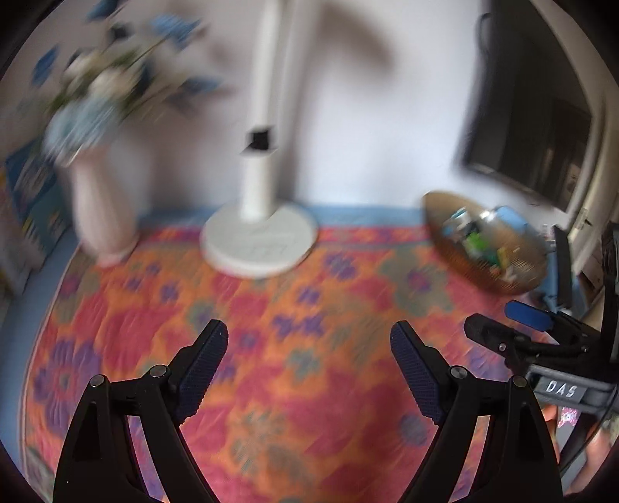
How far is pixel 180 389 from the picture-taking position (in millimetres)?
62

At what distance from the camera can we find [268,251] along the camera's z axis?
0.28m

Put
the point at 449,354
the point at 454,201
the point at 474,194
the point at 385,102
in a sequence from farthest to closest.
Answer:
1. the point at 474,194
2. the point at 454,201
3. the point at 385,102
4. the point at 449,354

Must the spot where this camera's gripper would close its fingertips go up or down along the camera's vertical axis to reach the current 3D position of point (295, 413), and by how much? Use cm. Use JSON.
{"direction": "down", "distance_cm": 8.8}

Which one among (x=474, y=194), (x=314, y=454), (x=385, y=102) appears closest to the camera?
(x=314, y=454)

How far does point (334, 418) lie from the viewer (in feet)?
0.52

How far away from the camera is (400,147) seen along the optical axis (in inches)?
15.53

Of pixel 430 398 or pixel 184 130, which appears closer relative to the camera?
pixel 430 398

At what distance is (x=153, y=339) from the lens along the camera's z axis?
0.18m

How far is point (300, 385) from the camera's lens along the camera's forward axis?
180 mm

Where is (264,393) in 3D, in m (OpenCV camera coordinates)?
(-0.034, 0.110, 0.170)

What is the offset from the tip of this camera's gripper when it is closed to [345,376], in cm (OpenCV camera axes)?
(3.5, 7.0, 6.0)

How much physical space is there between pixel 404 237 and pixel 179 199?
390 mm

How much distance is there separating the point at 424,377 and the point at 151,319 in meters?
0.24

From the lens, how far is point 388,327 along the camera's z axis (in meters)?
0.24

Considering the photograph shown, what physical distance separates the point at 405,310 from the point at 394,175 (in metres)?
0.29

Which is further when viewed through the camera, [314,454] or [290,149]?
[290,149]

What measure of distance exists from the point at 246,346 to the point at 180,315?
0.08 metres

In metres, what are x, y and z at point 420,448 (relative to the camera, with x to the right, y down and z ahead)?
(0.096, 0.161, 0.136)

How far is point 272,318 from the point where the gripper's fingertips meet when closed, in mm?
107

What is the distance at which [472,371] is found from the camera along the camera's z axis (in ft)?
0.64

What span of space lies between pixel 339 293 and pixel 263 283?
0.09 meters

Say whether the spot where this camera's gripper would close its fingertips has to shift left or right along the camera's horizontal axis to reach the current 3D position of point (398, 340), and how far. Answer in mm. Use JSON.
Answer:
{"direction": "right", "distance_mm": 43}

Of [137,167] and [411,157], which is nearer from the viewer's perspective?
[137,167]

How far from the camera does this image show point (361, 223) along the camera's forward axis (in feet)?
1.25

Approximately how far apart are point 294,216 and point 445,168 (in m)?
0.37

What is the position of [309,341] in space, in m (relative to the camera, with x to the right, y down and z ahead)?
(0.003, 0.078, 0.214)
